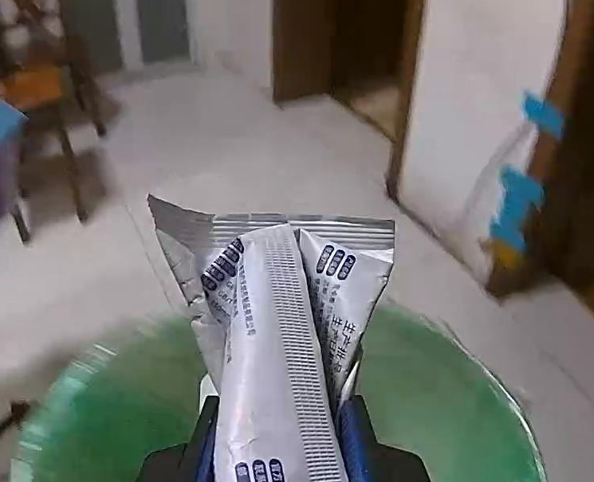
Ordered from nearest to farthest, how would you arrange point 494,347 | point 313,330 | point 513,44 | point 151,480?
point 151,480, point 313,330, point 513,44, point 494,347

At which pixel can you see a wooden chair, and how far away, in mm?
(37, 78), 1282 mm

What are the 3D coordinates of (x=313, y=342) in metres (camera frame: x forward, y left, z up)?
(0.109, -0.004, -0.023)

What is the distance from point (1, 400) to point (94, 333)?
0.29m

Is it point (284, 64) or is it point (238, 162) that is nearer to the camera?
point (238, 162)

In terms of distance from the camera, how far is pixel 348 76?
2269 mm

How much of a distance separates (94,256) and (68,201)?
33.0cm

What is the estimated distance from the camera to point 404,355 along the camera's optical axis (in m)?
0.26

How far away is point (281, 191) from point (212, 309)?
148.2 centimetres

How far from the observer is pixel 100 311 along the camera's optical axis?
1.19m

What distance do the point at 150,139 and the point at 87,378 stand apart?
1.76 metres

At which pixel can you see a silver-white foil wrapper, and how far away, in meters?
(285, 381), 0.101 meters

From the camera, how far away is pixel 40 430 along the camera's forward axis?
0.20m

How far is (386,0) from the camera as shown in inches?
82.83

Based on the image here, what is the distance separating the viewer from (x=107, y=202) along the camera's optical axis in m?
1.54

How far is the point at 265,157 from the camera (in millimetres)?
1758

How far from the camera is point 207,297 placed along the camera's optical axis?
0.398ft

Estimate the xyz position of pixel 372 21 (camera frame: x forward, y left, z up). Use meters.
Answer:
(2.141, -0.359, 1.046)

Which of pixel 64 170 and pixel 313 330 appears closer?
pixel 313 330
